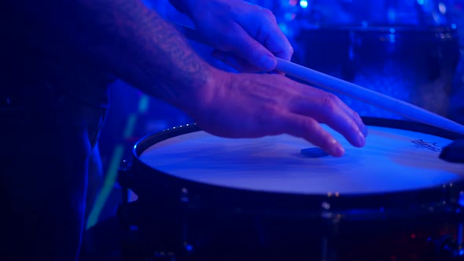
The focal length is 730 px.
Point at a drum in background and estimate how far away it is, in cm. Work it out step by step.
Location: (387, 62)
Edge pixels: (297, 45), (453, 73)
Size in pixels = √((453 - 297)² + (73 - 45)²) = 158 px
Physical size ≈ 27.0 cm
Depth = focal length · physical size / size in pixels = 730 · 27.0 / 158 = 124.7 cm
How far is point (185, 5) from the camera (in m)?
0.92
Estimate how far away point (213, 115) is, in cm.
69.6
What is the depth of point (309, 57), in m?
1.33
